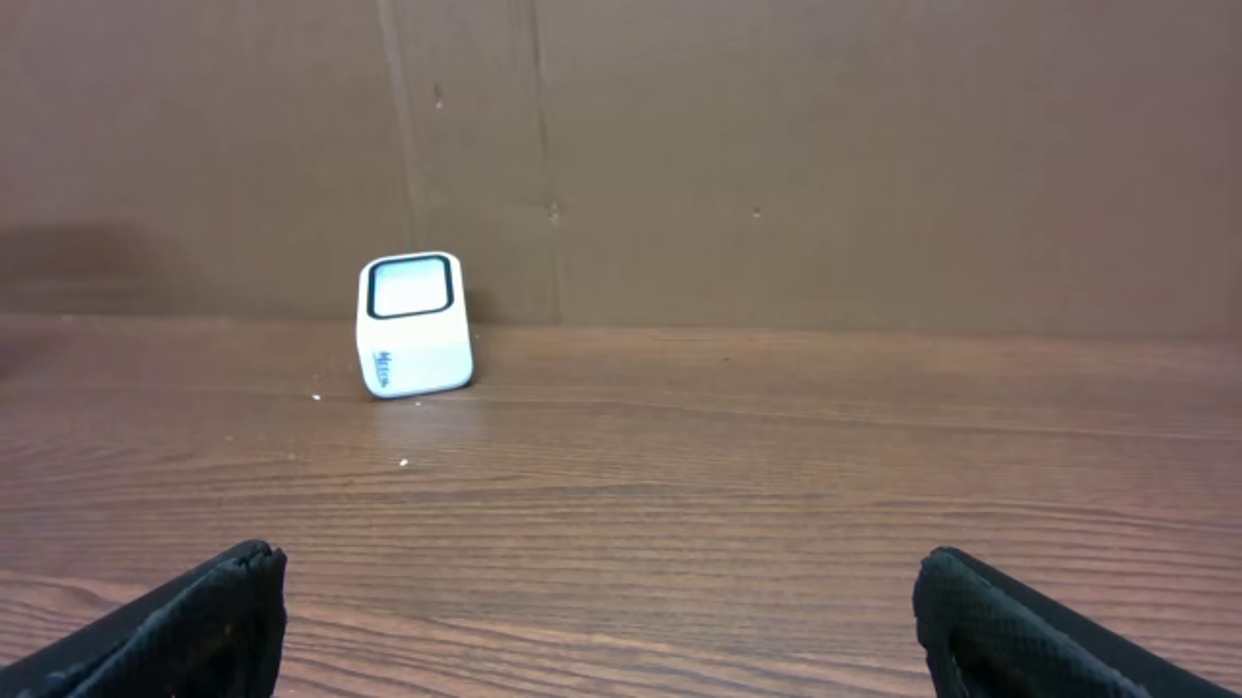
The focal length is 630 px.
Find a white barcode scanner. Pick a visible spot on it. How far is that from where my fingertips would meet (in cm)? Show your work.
Where the fingertips would meet: at (614, 577), depth ≈ 9.5 cm
White barcode scanner: at (416, 359), depth ≈ 51.4 cm
Forward = object depth - fingertip depth = 51.4 - 9.5 = 41.9 cm
Right of the fingertips ≈ -16.3 cm
Down from the fingertips ≈ -2.4 cm
Distance = sqrt(forward^2 + right^2 + down^2) = sqrt(41.9^2 + (-16.3)^2 + (-2.4)^2) = 45.0 cm
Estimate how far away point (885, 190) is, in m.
0.548
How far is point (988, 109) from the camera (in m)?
0.506
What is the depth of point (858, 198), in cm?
55.5
